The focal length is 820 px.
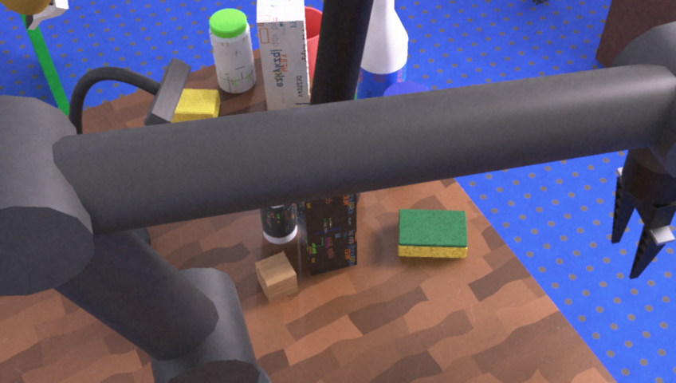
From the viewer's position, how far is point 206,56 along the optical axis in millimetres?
2748

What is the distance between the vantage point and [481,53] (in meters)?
2.726

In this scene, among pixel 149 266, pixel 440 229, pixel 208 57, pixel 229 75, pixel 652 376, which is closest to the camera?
pixel 149 266

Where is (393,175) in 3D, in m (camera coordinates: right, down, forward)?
(0.048, -0.013, 0.714)

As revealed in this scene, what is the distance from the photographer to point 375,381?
1.073 m

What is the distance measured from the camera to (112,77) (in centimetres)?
91.6

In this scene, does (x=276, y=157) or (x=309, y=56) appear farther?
(x=309, y=56)

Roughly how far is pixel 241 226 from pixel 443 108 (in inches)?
22.86

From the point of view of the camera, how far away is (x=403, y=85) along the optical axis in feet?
4.035

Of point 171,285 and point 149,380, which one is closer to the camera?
point 171,285

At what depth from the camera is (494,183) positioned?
93.47 inches

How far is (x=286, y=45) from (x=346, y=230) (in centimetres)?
33.4

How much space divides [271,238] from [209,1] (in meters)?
1.908

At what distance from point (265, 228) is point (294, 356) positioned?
0.198m

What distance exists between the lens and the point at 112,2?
2.938 meters

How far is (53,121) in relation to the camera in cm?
65.9

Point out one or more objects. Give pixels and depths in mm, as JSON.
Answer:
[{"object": "cube", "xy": [277, 277], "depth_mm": 1126}, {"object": "box", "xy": [283, 53], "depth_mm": 1288}]

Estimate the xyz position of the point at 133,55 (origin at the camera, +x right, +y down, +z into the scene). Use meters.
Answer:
(-0.685, -0.455, 2.759)
